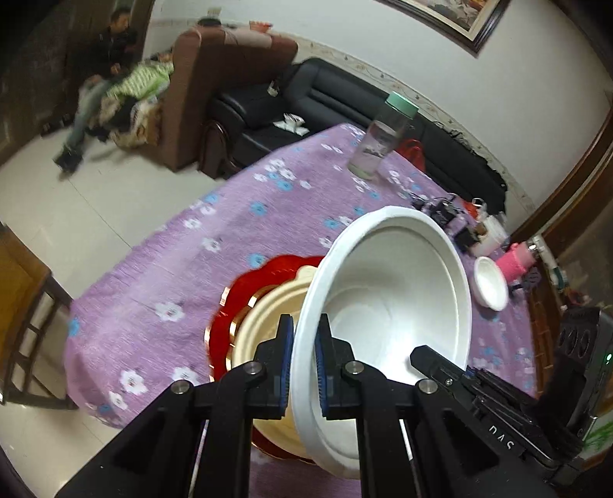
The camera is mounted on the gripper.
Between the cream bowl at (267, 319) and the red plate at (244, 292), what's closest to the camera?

Of the cream bowl at (267, 319) and the red plate at (244, 292), nearest the camera position is the cream bowl.

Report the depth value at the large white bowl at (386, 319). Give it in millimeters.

The large white bowl at (386, 319) sits 163 millimetres from the camera.

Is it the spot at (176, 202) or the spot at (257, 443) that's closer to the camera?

Between the spot at (176, 202) and the spot at (257, 443), the one closer to the camera is the spot at (257, 443).

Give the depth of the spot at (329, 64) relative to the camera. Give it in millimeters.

The distance from the camera to the spot at (329, 64) comes out to 1295 millimetres.

